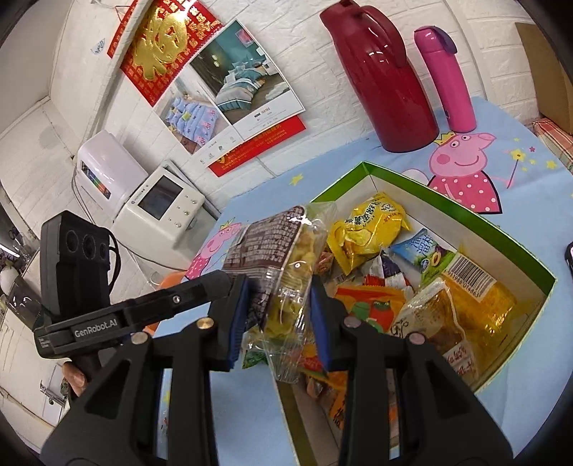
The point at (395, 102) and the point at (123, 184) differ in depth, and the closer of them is the point at (395, 102).
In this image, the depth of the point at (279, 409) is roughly 18 centimeters.
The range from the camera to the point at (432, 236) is 21 centimeters.
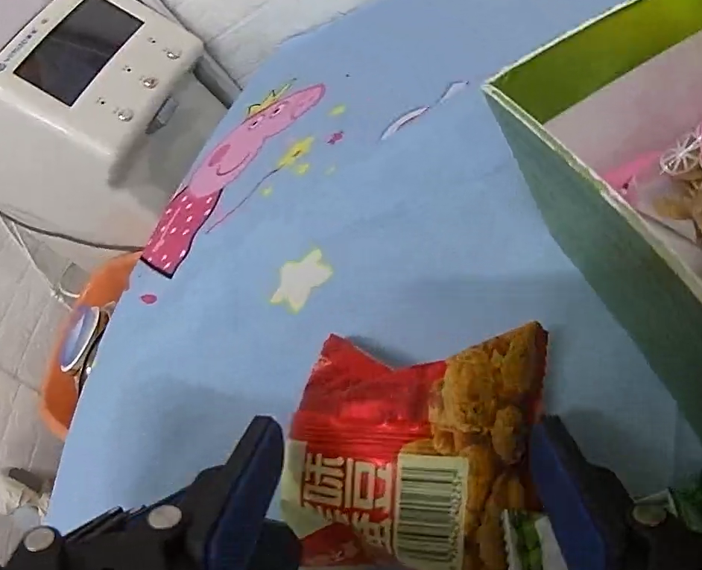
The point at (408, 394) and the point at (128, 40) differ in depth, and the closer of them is the point at (408, 394).
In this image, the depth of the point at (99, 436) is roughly 28 centimeters.
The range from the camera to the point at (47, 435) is 75 centimeters.
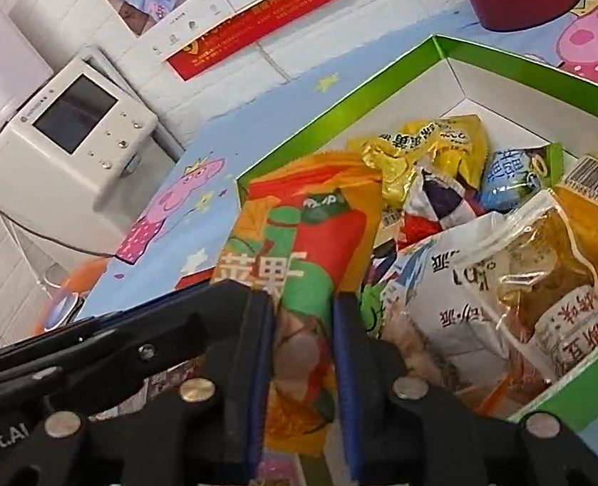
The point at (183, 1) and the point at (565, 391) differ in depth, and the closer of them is the point at (565, 391).
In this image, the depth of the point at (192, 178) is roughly 65 centimeters.
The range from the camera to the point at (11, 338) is 95 centimeters.
